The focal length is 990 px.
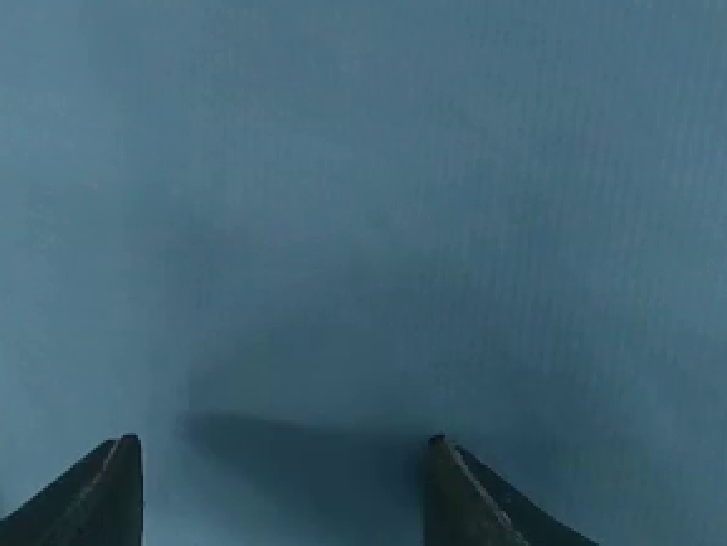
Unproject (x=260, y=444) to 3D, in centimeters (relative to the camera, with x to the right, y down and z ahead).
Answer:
(-1.7, 2.7, 15.6)

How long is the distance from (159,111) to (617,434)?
81mm

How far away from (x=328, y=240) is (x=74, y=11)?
4.9 centimetres

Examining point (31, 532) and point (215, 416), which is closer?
point (31, 532)

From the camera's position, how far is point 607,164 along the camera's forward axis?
0.437ft

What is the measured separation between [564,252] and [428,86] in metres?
0.029

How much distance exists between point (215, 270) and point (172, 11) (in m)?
0.038

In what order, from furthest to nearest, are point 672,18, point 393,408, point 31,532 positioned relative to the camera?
point 393,408 → point 672,18 → point 31,532

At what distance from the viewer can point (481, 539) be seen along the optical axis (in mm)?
104

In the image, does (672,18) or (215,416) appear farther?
(215,416)

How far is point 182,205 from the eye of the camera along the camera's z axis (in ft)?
0.487

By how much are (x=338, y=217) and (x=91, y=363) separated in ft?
0.164

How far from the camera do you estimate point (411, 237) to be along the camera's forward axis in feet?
0.463

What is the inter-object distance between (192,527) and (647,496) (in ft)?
0.242

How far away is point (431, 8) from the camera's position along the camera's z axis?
0.435 ft

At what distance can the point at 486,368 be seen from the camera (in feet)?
0.472

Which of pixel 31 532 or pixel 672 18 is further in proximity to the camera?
pixel 672 18

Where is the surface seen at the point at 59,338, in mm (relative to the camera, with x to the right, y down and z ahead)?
(-50, 11, 160)

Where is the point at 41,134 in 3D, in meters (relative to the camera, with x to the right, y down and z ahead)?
(-0.049, -0.021, 0.150)

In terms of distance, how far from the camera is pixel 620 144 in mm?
132

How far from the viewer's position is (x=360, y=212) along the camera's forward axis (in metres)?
0.142

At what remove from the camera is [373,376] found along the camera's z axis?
0.148 m

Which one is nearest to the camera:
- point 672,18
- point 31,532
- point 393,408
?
point 31,532
